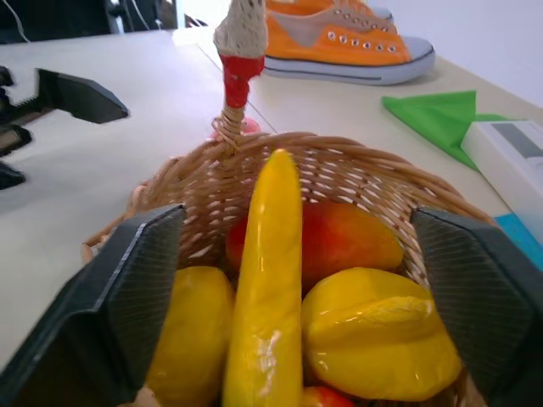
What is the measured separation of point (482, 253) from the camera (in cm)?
6.7

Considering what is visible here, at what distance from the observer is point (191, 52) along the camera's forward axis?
0.593 metres

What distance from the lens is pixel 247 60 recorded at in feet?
0.517

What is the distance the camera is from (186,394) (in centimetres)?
14.6

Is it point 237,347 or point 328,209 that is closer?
point 237,347

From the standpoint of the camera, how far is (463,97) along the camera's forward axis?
38.6 cm

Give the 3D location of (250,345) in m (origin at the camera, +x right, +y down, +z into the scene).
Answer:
(-0.007, 0.061, 0.142)

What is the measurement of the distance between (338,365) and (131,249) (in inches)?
5.06

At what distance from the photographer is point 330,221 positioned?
21.5cm

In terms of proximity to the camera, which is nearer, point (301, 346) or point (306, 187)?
point (301, 346)

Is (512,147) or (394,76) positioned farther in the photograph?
(394,76)

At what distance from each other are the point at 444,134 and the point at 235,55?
1.064 ft

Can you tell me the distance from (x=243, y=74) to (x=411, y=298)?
138 mm

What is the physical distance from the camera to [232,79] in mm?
166

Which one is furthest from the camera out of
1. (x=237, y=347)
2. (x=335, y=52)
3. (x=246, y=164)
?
(x=335, y=52)

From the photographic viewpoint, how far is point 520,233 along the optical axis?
0.978 ft

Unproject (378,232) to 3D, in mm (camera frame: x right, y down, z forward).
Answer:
(71, 19, 213)

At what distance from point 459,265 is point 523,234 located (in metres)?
0.290

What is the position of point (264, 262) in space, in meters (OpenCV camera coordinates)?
(-0.001, 0.029, 0.164)

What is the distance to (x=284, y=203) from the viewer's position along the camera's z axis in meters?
0.181

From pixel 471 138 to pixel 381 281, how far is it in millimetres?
267

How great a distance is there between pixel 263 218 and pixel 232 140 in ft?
0.172

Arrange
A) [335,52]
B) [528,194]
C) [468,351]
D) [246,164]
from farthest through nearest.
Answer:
1. [335,52]
2. [528,194]
3. [246,164]
4. [468,351]
